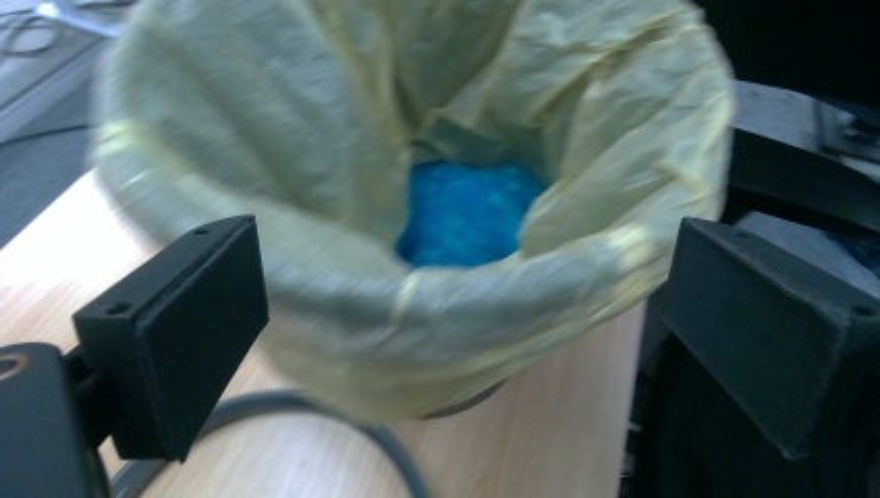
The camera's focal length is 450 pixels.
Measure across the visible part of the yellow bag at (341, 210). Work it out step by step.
Real size ≈ 21.1 cm
Opposite edges: (125, 210), (717, 210)
Size in the image = 717 − 125 = 592 px
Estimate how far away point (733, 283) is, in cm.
7.9
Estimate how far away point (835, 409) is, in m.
0.06
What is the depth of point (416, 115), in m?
0.34
